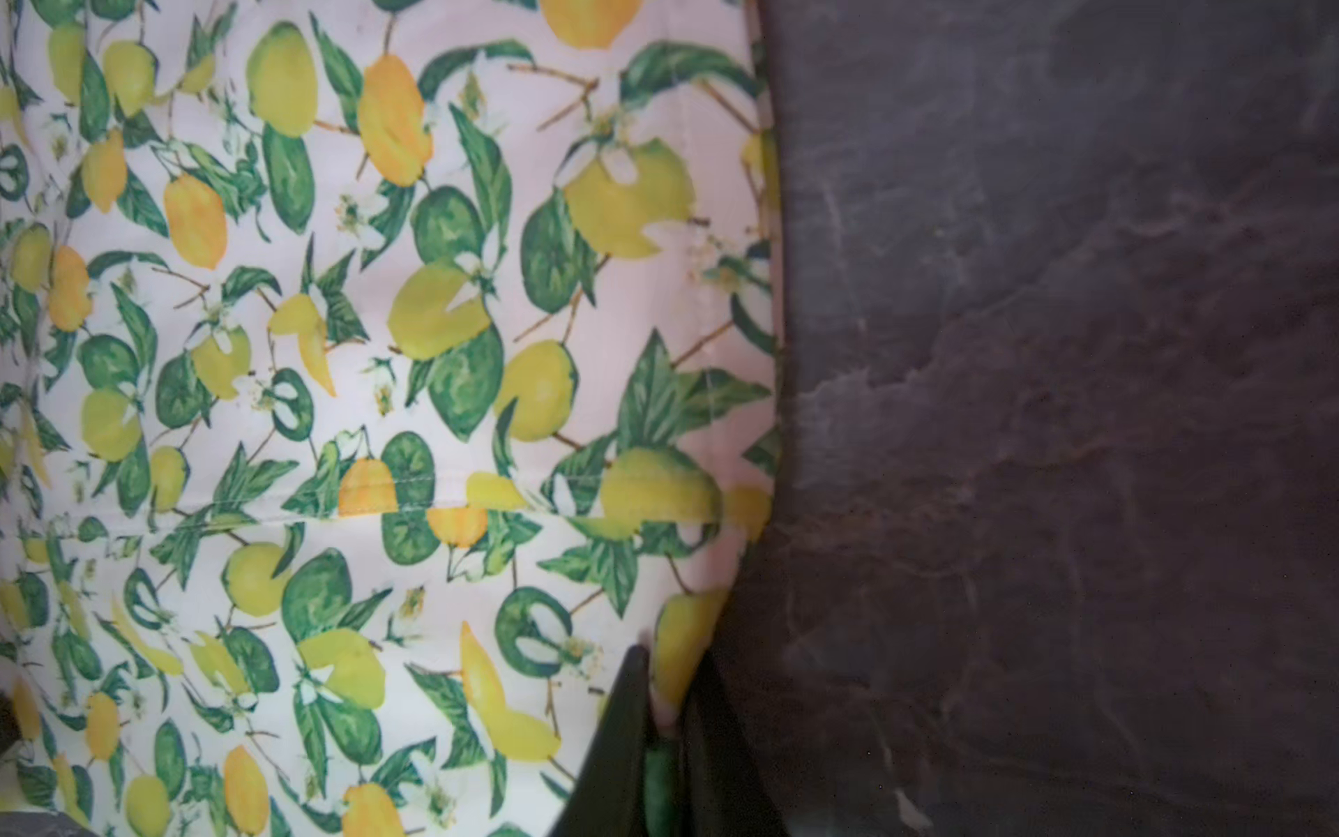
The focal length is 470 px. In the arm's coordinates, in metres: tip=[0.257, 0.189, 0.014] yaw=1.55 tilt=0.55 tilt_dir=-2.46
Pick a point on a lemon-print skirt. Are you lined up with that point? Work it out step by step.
Lemon-print skirt: pixel (392, 289)
Where the gripper would land: (654, 677)
Offset right in the image ≈ -0.065 m
Offset up in the image ≈ 0.076 m
Image right, in the arm's axes = (cos(yaw), sin(yaw)) = (cos(1.55), sin(1.55)) = (0.021, 1.000)
Image up, in the arm's axes = (-sin(yaw), cos(yaw)) = (-1.000, 0.021)
Move = offset right * image right + offset up * image up = -0.065 * (0.021, 1.000) + 0.076 * (-1.000, 0.021) = (-0.077, -0.063) m
New position = tip + move = (0.257, 0.189) + (-0.077, -0.063) = (0.180, 0.126) m
Length of the move = sqrt((-0.077)^2 + (-0.063)^2) = 0.099 m
Lined up (within 0.02 m)? 0.099 >= 0.02, so no
